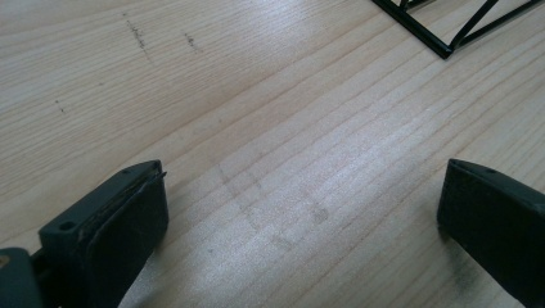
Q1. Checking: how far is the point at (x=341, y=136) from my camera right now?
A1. 4.5 inches

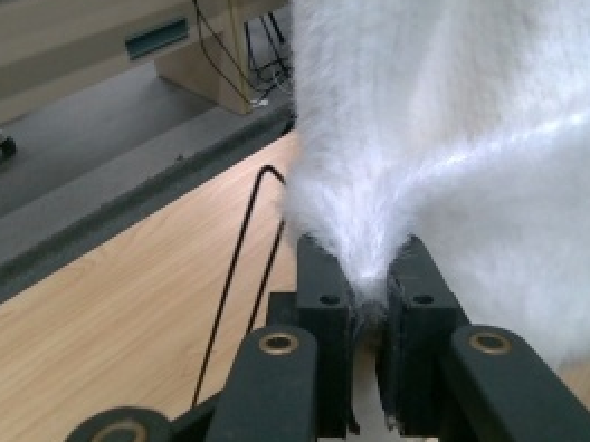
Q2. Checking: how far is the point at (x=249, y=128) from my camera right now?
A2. 69.0 inches

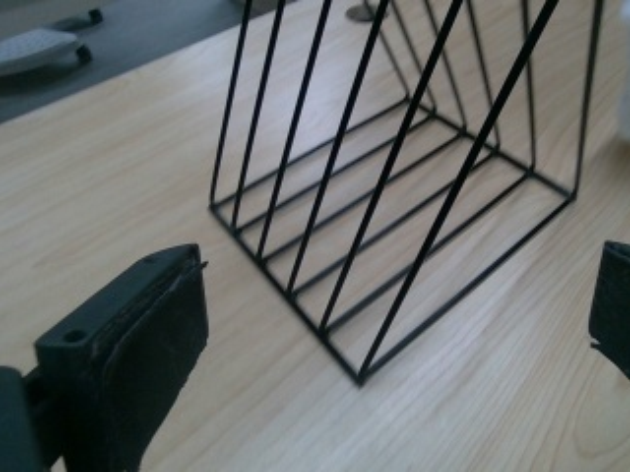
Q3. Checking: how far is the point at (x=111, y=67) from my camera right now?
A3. 63.4 inches

